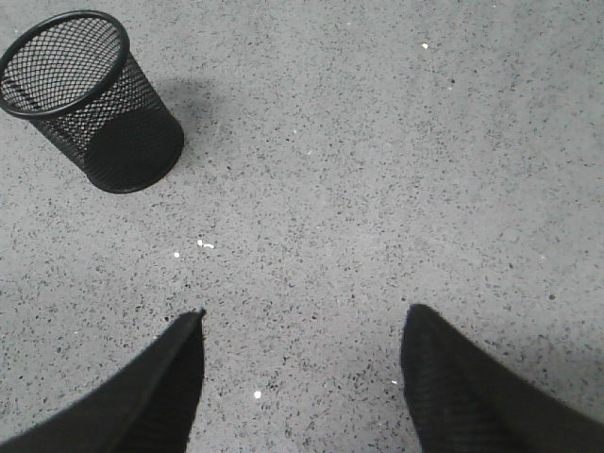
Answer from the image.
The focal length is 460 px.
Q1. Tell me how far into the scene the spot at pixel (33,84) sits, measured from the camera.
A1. 31.8 centimetres

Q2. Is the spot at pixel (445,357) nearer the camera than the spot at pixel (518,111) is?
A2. yes

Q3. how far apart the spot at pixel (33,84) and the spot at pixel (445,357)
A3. 33.4 centimetres

